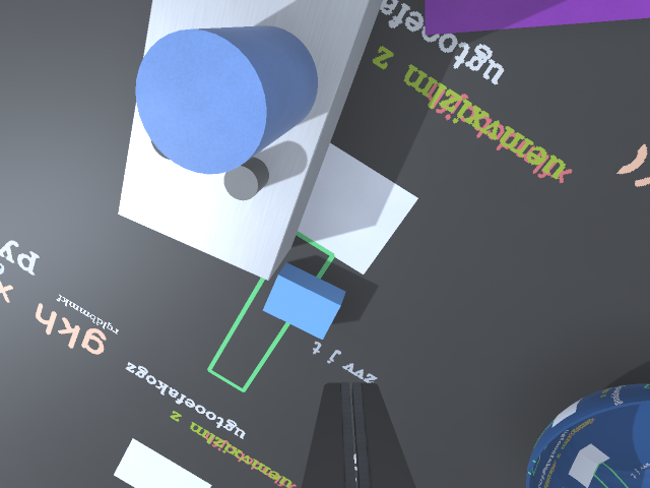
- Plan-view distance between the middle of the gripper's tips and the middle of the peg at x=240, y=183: 7.2 cm
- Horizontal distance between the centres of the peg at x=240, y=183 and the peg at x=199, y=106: 4.4 cm
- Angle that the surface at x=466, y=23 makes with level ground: 0°
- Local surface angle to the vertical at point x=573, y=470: 46°
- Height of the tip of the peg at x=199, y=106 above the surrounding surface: 6.8 cm
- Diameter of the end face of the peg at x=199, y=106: 4.5 cm
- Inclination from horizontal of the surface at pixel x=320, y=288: 90°
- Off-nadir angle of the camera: 28°
